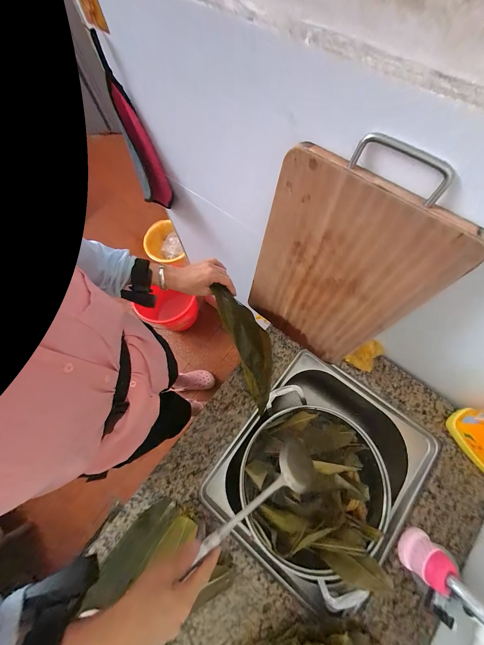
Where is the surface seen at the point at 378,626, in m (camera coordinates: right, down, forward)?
(0.247, 0.552, 0.419)

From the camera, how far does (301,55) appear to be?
0.243m

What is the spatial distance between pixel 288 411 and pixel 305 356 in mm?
142

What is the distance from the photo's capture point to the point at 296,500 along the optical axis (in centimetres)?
52.9

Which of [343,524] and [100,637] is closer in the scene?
[100,637]

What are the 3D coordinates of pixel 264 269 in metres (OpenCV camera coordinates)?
(0.048, -0.112, 0.489)

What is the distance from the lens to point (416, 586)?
43.2cm

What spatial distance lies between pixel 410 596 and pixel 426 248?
2.052 feet

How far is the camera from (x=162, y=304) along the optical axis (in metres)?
1.094

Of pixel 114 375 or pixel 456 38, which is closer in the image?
pixel 456 38

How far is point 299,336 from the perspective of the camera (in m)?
0.567

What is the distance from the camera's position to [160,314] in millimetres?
1108

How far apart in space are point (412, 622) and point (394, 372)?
452 millimetres

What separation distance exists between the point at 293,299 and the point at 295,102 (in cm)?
30.9

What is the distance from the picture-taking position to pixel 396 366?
0.553 metres

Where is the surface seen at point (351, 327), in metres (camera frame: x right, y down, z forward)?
(0.206, 0.009, 0.435)

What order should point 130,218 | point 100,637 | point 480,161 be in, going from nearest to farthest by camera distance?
point 480,161 < point 100,637 < point 130,218

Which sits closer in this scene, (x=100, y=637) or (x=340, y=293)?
(x=100, y=637)

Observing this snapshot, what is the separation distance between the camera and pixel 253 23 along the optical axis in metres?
0.241

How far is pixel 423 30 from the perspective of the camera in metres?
0.180

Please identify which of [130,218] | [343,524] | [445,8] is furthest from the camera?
[130,218]

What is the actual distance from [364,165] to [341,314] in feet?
0.783

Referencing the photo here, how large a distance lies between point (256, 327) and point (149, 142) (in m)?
0.484
